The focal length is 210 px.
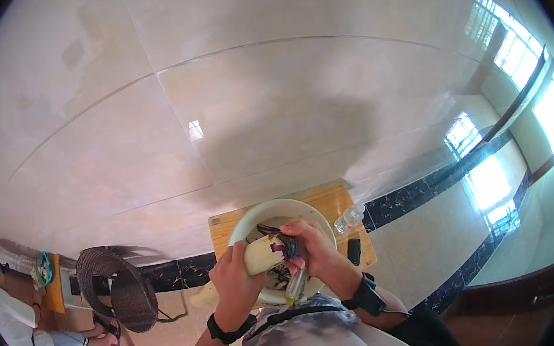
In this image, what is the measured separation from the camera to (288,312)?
0.424 meters

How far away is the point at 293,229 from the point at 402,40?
441 mm

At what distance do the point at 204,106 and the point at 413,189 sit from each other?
6.964ft

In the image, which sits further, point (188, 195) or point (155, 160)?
point (188, 195)

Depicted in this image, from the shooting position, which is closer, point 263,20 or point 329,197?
point 263,20

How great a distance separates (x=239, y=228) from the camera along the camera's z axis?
0.669 metres

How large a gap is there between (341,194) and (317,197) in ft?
0.370

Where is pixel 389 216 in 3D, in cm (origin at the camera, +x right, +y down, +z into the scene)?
(100.9, 38.3, 162.5)

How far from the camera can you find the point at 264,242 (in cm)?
31.8

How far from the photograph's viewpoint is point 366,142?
0.693 metres

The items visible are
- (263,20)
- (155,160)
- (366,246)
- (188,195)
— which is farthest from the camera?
(366,246)

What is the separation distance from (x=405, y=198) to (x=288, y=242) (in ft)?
6.189

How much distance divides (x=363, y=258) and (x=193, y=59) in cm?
84.4

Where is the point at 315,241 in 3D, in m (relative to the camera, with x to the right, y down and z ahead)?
(0.062, 0.110, 0.318)

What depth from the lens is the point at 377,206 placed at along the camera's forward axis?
1686 mm

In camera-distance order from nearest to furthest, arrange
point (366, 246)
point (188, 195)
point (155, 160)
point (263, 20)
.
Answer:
1. point (263, 20)
2. point (155, 160)
3. point (188, 195)
4. point (366, 246)

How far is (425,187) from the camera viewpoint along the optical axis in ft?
5.888

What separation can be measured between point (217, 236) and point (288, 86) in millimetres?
624

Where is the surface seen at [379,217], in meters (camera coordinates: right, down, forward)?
(0.908, 0.386, 1.628)

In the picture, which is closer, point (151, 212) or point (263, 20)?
point (263, 20)

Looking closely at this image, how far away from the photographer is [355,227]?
797 millimetres

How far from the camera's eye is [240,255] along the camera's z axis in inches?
12.55

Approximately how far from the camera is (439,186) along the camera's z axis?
1807 mm
